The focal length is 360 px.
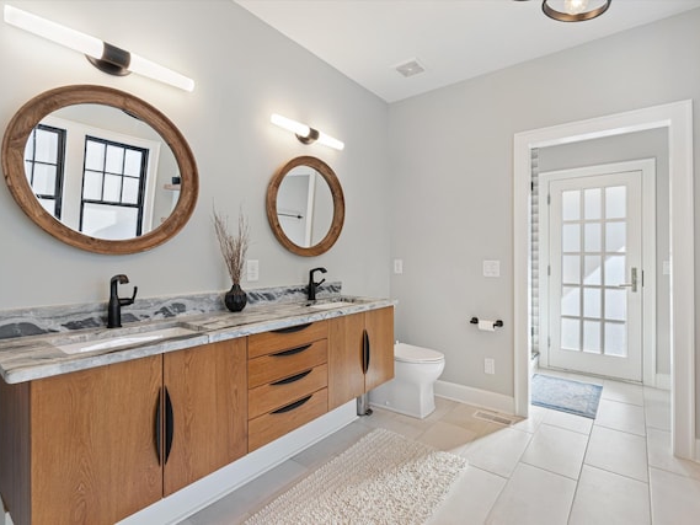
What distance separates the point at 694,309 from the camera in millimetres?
2056

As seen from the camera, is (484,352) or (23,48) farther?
(484,352)

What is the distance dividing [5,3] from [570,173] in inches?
164

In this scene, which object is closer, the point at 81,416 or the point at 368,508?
the point at 81,416

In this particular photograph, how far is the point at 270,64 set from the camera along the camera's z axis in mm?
2346

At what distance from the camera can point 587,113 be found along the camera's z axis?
7.92 feet

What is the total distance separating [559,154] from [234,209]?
3351 mm

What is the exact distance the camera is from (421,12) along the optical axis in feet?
7.11

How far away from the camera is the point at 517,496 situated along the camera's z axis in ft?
5.88

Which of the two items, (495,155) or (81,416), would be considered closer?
(81,416)

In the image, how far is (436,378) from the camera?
2.72 m

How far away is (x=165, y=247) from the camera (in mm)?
1837

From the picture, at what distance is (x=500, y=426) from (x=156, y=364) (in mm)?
2287

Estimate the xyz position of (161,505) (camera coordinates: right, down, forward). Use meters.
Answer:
(-0.84, 1.09, 1.67)

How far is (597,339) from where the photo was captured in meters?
3.49

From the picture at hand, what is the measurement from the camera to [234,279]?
2049 millimetres

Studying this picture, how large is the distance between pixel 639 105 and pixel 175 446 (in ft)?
10.2

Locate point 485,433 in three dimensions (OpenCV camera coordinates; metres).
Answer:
(0.93, 1.17, 2.44)

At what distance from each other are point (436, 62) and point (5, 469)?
319 cm

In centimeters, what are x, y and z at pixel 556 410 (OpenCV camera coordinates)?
(162, 115, 276)

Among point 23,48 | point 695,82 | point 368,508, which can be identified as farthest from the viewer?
point 695,82

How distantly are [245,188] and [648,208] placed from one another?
11.6 feet

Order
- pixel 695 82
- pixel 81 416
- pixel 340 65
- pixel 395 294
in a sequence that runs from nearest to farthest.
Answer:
pixel 81 416
pixel 695 82
pixel 340 65
pixel 395 294
